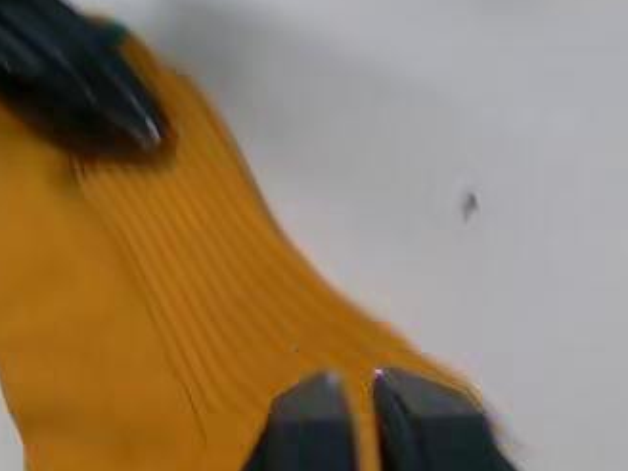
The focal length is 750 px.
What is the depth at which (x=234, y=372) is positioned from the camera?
164 mm

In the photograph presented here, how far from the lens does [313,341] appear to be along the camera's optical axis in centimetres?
16.6

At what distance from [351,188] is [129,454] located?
8.8 centimetres

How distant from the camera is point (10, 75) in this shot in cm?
20.6

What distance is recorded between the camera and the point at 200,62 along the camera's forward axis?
249mm

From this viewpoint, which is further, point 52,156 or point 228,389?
point 52,156

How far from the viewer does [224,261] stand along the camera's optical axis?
7.35 inches

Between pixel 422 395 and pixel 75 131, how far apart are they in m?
0.158

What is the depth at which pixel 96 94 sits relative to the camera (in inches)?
8.21

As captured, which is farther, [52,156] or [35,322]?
[52,156]

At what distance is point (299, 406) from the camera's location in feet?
0.259

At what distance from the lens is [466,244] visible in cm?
17.7

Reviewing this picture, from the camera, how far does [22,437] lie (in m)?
0.171

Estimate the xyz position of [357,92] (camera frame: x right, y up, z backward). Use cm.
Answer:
(1.2, 4.0, -22.1)

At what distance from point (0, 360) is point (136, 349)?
3.8cm

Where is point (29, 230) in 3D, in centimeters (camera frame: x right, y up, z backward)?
(-7.7, 0.1, -20.4)

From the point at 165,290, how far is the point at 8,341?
4.2 centimetres

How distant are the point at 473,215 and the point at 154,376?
8.4 cm

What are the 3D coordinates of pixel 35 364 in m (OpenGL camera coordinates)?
(-0.067, -0.031, -0.177)

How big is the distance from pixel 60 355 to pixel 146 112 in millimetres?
74
